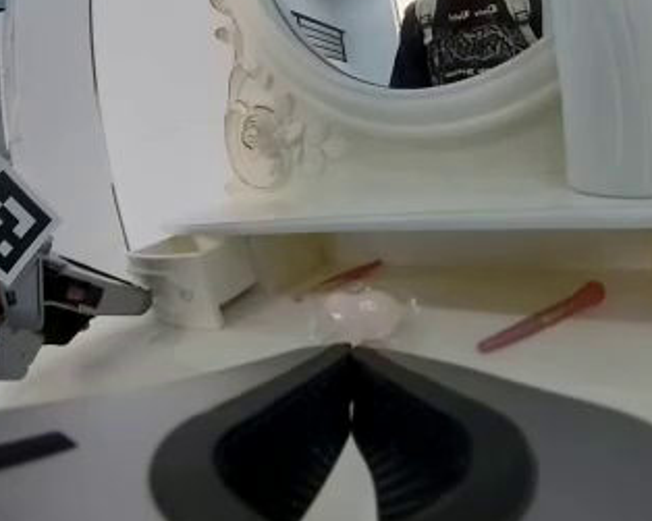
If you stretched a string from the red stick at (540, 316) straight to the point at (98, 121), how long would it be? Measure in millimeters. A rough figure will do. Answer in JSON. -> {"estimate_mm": 1154}
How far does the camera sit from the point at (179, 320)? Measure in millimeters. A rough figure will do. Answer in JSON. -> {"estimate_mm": 318}
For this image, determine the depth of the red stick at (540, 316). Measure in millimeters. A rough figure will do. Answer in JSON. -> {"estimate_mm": 195}
